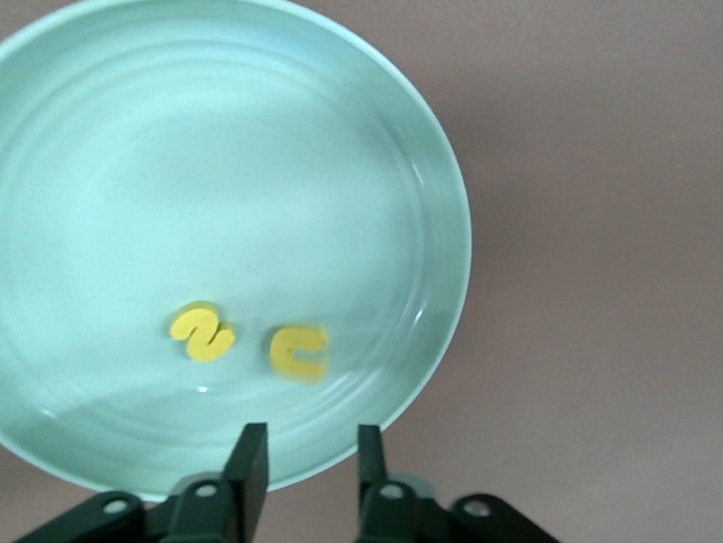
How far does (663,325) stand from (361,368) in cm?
19.6

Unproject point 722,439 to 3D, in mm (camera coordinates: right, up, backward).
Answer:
(262, -122, -363)

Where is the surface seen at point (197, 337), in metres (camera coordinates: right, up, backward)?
(-0.067, -0.027, -0.201)

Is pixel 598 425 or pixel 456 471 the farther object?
pixel 598 425

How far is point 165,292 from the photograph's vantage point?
0.644 feet

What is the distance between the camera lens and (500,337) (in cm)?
26.6

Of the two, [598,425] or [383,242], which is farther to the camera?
[598,425]

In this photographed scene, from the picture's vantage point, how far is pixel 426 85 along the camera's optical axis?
20.8 centimetres

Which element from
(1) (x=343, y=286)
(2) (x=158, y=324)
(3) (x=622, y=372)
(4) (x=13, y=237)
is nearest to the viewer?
(4) (x=13, y=237)

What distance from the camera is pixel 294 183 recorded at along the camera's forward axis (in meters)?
0.198

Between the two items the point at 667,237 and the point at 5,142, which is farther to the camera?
the point at 667,237

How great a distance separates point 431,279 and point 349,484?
12.8 cm

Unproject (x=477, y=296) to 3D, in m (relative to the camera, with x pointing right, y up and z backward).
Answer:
(0.059, -0.013, -0.253)

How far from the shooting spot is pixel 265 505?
10.10 inches

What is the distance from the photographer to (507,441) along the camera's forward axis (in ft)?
0.966

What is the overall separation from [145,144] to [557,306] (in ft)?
0.713

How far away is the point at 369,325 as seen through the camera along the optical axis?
229 mm

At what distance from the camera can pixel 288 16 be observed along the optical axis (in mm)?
159

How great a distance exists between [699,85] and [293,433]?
263 millimetres

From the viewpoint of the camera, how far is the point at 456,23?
0.666 feet

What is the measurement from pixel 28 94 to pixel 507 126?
186 millimetres

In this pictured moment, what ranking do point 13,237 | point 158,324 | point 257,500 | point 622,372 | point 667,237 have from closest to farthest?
point 257,500
point 13,237
point 158,324
point 667,237
point 622,372

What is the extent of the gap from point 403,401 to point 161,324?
11.0cm
